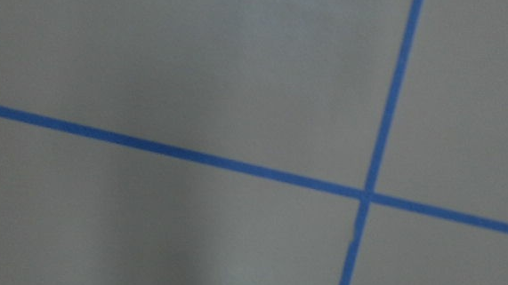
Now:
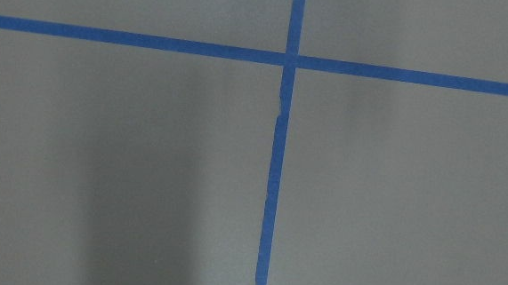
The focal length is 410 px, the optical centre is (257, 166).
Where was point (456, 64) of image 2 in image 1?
out of view
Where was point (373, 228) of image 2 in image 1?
out of view
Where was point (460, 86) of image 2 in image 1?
out of view
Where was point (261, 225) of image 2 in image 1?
out of view
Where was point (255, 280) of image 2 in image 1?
out of view
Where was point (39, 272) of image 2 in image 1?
out of view
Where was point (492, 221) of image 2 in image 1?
out of view
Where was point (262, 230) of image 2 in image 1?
out of view
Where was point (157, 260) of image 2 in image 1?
out of view
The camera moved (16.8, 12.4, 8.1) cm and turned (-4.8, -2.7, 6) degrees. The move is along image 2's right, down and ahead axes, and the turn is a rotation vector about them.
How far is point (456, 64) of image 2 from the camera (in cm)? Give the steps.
Match in image 1: out of view, so can't triangulate
Depth by eye ≈ 33.6 cm
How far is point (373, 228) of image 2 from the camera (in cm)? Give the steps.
Match in image 1: out of view, so can't triangulate
Depth by eye ≈ 34.3 cm
